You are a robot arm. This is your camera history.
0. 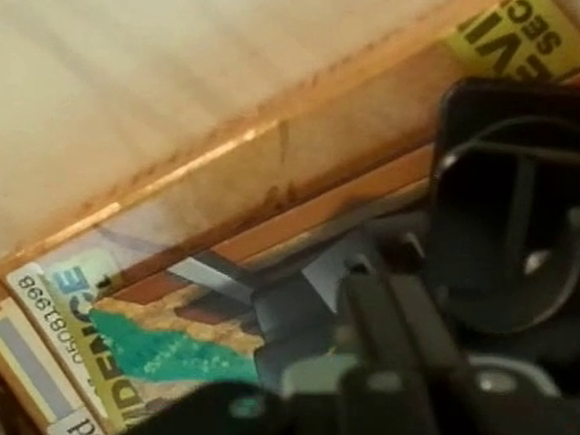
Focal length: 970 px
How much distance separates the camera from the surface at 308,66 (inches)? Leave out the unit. 13.3
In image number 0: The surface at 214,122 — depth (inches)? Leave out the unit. 13.7
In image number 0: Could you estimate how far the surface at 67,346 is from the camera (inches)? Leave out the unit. 13.1
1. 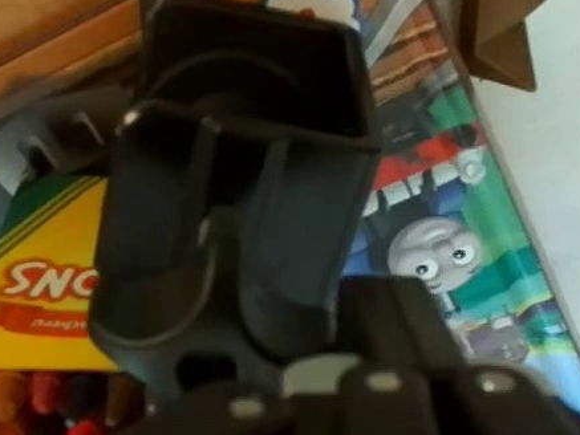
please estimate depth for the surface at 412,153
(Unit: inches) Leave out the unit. 10.9
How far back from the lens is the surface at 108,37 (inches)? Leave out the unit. 10.1
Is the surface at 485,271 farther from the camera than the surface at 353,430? Yes
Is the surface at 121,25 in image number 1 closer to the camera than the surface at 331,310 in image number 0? Yes
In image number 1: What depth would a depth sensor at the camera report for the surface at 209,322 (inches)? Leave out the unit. 6.4
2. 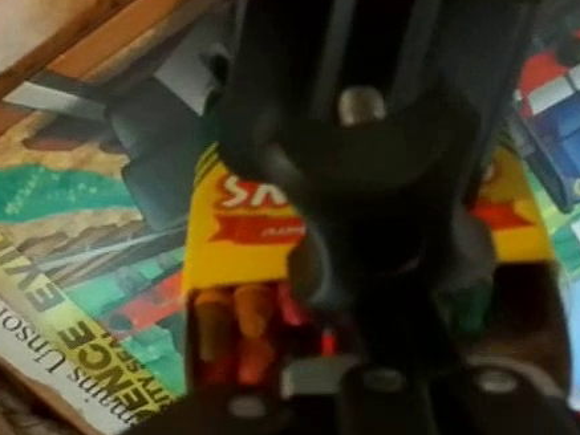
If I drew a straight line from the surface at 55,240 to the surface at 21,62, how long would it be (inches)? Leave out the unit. 2.3
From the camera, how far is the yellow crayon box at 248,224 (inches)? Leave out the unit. 8.1
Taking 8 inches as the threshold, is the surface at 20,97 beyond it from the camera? Yes
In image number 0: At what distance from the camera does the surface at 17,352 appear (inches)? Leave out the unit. 13.1
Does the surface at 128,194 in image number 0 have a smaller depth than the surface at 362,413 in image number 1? No
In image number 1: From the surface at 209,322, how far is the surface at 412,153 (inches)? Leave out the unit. 5.1
